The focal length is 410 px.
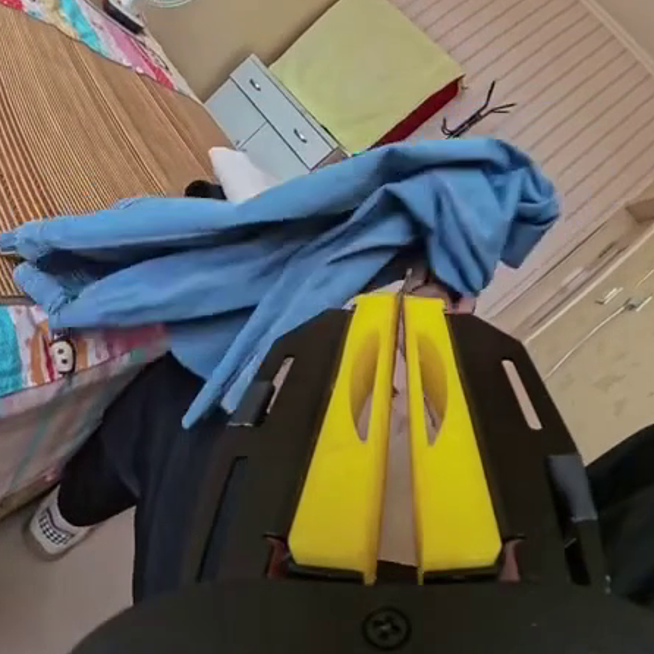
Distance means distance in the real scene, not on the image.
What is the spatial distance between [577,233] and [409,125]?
202.0 centimetres

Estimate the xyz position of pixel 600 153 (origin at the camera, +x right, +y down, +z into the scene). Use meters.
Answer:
(2.727, -1.787, 3.344)

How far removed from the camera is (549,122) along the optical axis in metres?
3.441

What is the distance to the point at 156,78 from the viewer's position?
5.836ft

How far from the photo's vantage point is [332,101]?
3.557 m

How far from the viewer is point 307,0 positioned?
3196 millimetres

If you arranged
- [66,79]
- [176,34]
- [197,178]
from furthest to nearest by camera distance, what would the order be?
[176,34] > [197,178] > [66,79]

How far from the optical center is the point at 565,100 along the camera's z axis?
3.348 m

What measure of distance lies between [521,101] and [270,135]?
2.525 m

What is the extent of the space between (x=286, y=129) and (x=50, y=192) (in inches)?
123.70

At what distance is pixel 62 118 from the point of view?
3.089ft

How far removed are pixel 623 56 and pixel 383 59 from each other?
268.9 centimetres

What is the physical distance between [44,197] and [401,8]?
447.9 cm

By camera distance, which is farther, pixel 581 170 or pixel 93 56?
pixel 581 170

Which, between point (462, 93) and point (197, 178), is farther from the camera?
point (462, 93)

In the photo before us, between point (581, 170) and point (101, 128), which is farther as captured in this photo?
point (581, 170)

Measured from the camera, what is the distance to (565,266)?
3.641 metres

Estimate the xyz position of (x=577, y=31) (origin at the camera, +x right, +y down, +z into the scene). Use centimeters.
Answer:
(254.7, -321.0, 317.0)

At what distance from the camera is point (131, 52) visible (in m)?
1.733

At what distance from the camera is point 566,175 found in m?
3.498

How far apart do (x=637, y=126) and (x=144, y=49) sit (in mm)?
4469

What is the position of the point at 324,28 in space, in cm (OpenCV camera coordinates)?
(-14.1, -290.1, 344.2)

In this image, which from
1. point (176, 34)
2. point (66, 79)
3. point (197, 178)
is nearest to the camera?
point (66, 79)
